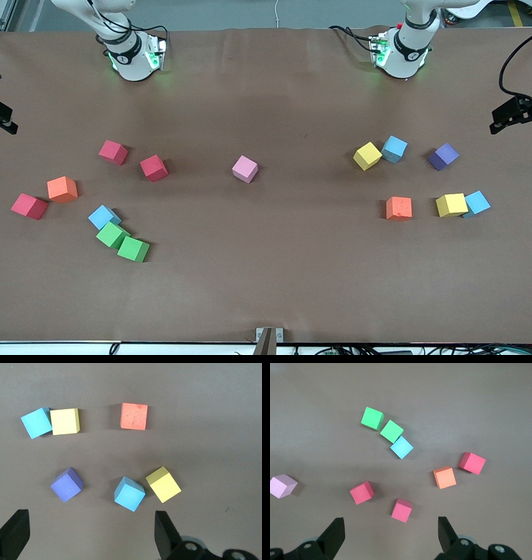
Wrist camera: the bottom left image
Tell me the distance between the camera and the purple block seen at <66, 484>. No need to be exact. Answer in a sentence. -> Along the camera's viewing axis, the purple block seen at <66, 484> is 565 millimetres out.
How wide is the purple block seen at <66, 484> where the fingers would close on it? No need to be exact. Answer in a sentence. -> A grasp on the purple block seen at <66, 484> requires a jaw opening of about 76 millimetres.
